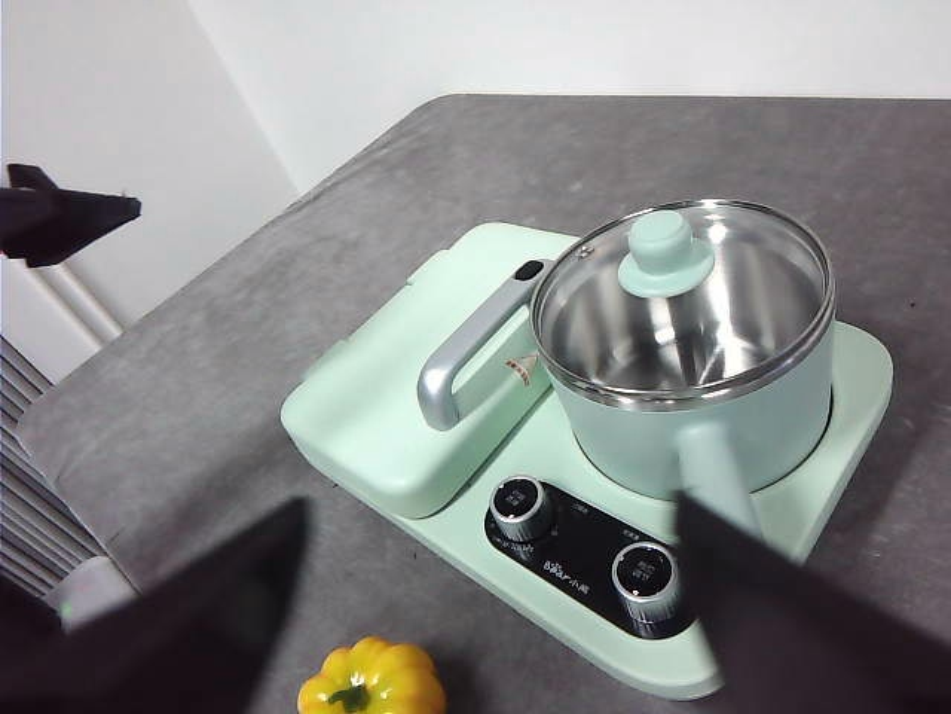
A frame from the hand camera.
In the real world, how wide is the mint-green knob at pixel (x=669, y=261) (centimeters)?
Something like 4.1 cm.
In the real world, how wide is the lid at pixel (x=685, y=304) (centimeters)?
Something like 10.4 cm.
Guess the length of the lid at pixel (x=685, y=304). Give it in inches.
About 5.9 in, I think.
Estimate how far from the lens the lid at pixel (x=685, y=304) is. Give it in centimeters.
Depth: 34.7 cm.
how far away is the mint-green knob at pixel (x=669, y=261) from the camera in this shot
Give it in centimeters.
The mint-green knob at pixel (x=669, y=261) sits about 33.2 cm away.
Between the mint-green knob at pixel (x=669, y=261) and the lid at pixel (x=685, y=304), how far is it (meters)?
They're about 0.028 m apart.
